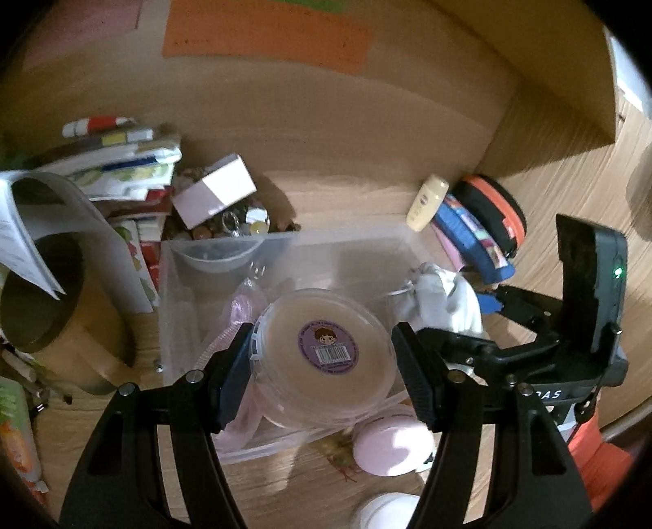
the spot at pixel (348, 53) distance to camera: 0.193 metres
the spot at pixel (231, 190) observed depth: 0.200 metres
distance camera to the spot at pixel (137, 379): 0.156 metres
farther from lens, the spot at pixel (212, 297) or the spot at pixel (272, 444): the spot at pixel (212, 297)
